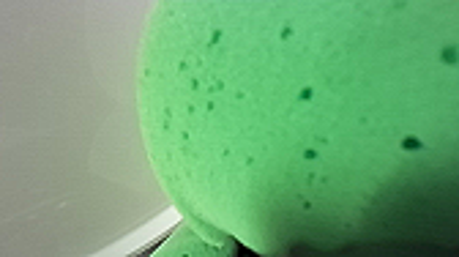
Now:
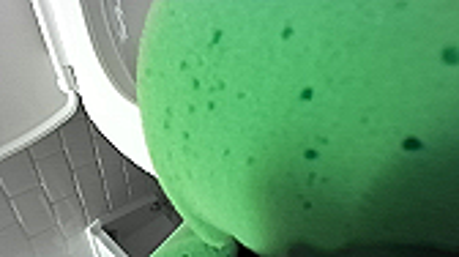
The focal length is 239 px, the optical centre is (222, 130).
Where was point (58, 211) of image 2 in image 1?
out of view
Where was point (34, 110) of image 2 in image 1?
[127, 211]
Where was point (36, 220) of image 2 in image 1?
out of view
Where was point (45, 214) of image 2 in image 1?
out of view
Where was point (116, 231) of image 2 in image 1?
out of view
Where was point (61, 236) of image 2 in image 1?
out of view
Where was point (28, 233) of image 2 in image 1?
out of view
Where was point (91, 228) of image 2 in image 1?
out of view
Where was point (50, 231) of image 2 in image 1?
out of view
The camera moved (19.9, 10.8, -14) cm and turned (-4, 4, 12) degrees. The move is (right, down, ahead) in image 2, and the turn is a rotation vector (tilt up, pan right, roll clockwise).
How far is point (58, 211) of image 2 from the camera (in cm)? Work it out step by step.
In image 1: out of view, so can't triangulate
Depth by eye ≈ 75.3 cm
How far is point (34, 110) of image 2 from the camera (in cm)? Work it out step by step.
In image 1: (127, 211)
Lens distortion: small
Without the rotation = (127, 211) rotated by (4, -4, -12) degrees = (127, 214)
Parallax in y = 214 - 110 = 104 px
Pixels from centre = 214 - 130 = 84 px
Depth = (focal length · move down - pixels from centre · move ahead) / parallax = (239 · 10.8 - 84 · (-14)) / 104 = (2581.2 - (-1176)) / 104 = 3757.2 / 104 = 36.1 cm
